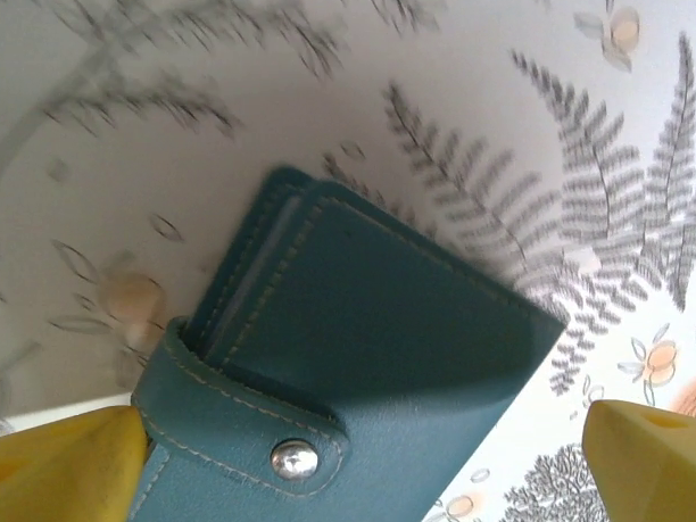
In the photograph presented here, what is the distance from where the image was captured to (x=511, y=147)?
10.3 centimetres

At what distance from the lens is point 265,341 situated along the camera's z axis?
3.47 inches

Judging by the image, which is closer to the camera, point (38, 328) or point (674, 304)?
point (38, 328)

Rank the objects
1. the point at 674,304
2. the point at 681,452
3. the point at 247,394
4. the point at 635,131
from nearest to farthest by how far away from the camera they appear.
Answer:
the point at 681,452 < the point at 247,394 < the point at 635,131 < the point at 674,304

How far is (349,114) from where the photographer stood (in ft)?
0.306

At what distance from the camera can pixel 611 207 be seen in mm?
115

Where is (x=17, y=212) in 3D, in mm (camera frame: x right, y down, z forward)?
(-65, -10, 87)

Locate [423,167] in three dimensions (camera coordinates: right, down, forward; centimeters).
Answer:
(1.7, -2.1, 10.1)

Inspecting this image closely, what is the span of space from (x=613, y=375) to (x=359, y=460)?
90 mm

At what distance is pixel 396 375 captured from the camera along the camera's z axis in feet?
0.317

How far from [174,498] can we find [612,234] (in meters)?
0.126

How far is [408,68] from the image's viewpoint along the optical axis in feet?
0.303

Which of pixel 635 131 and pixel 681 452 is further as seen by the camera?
pixel 635 131

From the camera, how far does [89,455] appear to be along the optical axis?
77mm

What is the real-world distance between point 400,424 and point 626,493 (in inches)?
1.75

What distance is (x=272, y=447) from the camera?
9.0cm

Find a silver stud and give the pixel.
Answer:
[296,458]

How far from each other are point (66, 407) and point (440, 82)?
11.3cm
